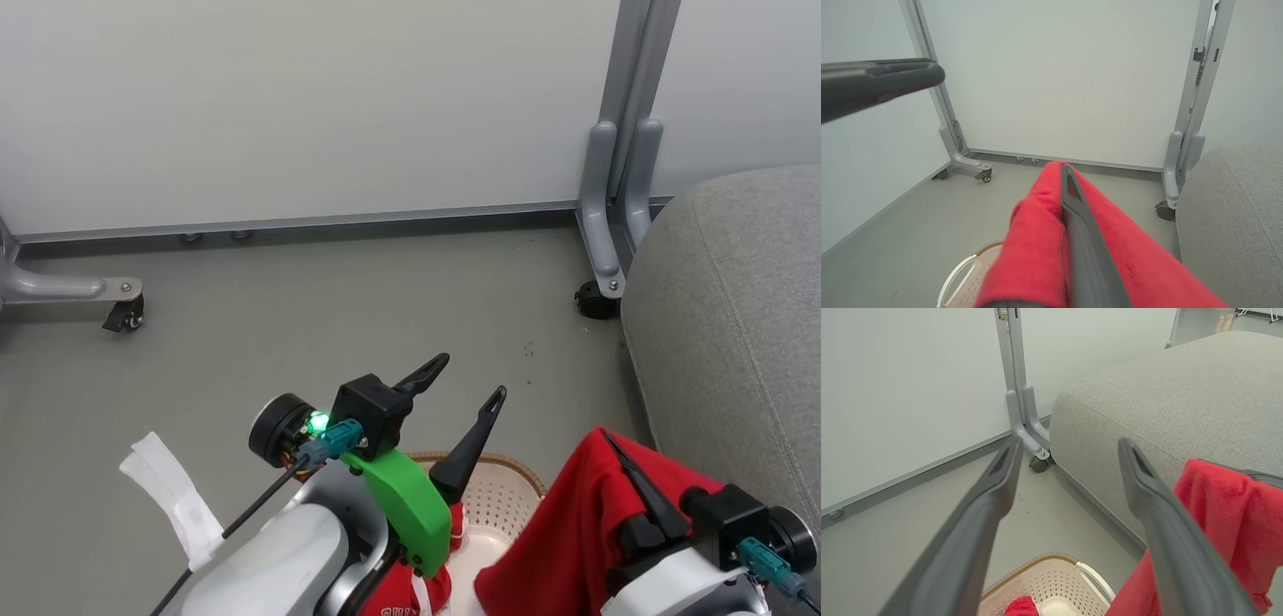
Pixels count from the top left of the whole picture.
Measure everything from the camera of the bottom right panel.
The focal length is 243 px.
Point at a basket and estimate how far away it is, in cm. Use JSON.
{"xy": [1048, 578], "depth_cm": 48.6}
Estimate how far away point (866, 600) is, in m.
0.516
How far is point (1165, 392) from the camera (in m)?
0.547
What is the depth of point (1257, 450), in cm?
40.0
